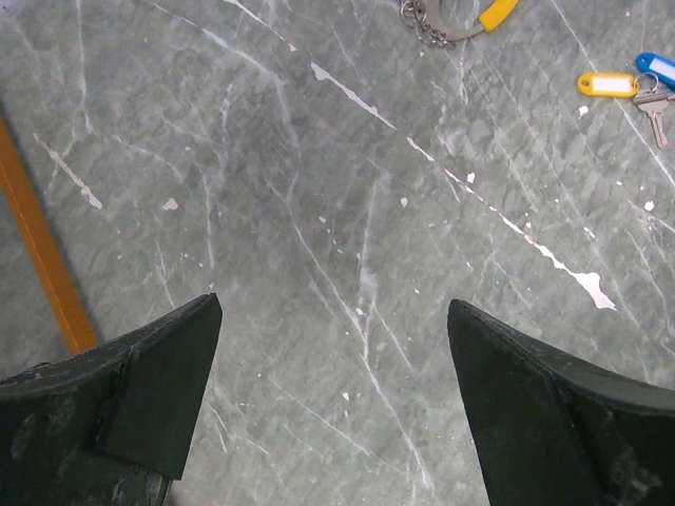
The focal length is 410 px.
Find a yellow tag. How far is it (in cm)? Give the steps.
Location: (594, 83)
Opposite edges: (577, 85), (638, 85)
Apparent size = 638 - 577 = 61 px
Physical size: about 5.0 cm
Distance from the camera = focal length * physical size / apparent size = 410 * 5.0 / 61 = 33.6 cm
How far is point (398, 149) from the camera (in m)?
0.355
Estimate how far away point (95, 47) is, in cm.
39.7
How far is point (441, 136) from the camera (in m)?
0.354
